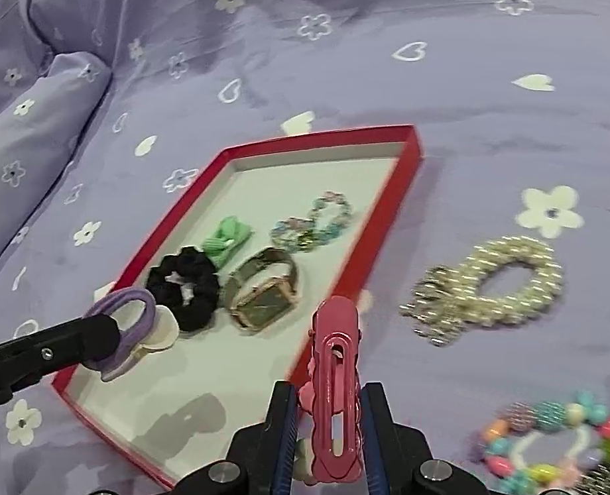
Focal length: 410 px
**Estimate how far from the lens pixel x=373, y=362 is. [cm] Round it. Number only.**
20

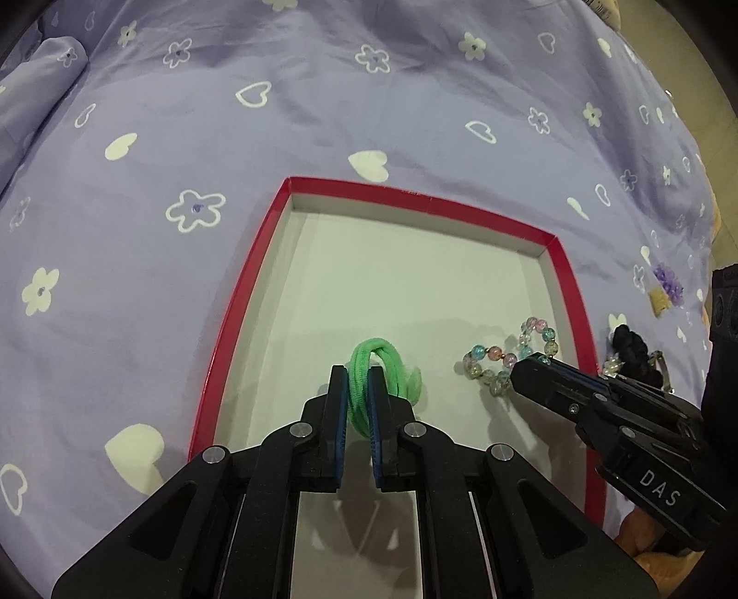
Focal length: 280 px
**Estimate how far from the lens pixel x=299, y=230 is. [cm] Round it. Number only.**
18

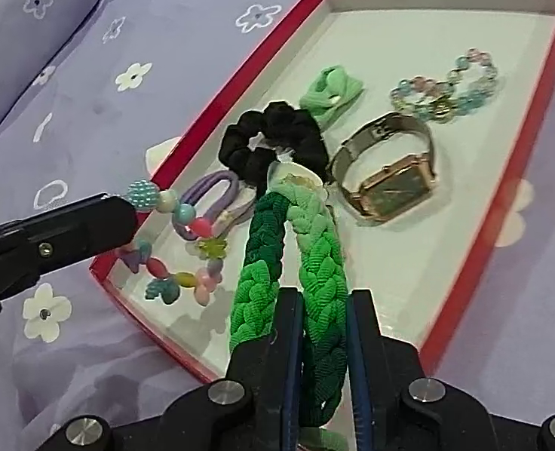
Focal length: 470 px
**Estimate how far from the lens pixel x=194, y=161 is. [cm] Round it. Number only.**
32

